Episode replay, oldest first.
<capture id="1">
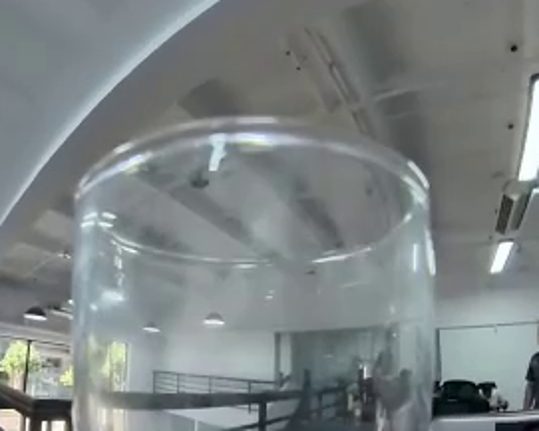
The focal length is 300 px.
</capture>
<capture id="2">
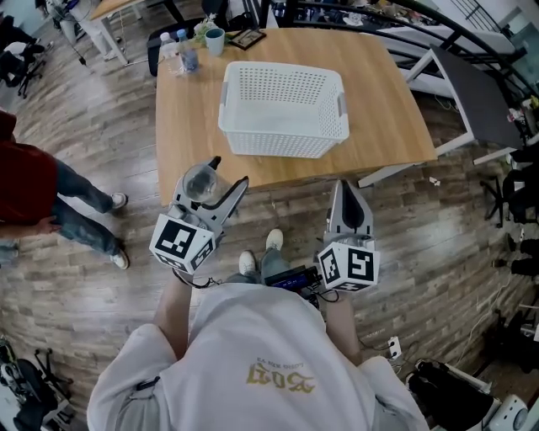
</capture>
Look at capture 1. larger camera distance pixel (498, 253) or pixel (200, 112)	pixel (498, 253)
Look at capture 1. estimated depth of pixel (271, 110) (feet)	10.2
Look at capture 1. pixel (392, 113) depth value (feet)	9.1
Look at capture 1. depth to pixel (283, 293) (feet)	0.2
